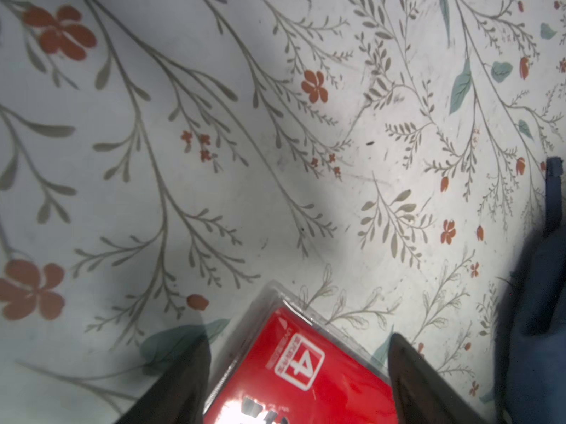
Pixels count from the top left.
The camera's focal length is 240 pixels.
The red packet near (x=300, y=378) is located 25 mm from the end effector's fingertips.
